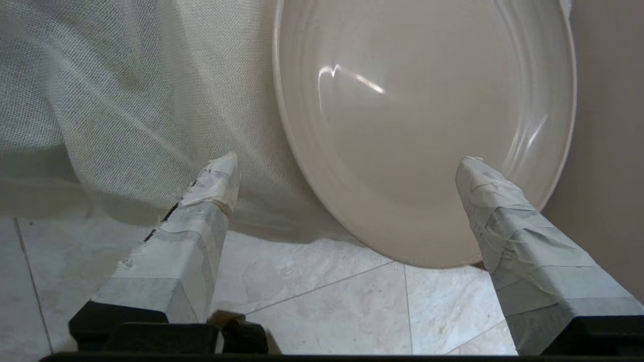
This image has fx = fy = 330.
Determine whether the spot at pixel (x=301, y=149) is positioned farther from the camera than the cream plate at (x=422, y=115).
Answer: No
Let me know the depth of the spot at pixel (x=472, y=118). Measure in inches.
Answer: Estimated at 8.3 in.
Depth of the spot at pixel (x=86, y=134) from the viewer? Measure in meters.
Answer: Around 0.140 m.
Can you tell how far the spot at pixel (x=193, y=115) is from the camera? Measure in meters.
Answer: The spot at pixel (x=193, y=115) sits about 0.146 m away.
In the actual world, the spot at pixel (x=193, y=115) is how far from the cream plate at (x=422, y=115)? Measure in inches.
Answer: Just about 5.1 in.
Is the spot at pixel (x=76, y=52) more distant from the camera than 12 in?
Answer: No
